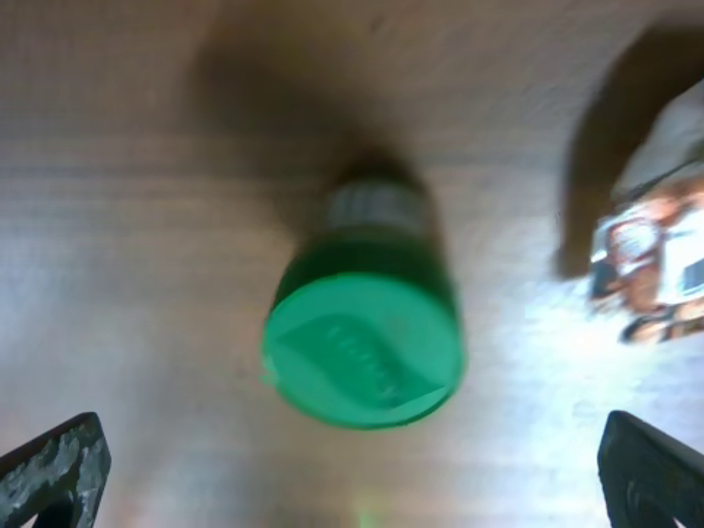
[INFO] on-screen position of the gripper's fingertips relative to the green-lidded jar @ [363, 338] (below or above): Below.
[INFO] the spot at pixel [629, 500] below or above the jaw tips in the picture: Below.
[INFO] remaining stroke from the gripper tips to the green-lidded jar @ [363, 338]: 5.2cm.
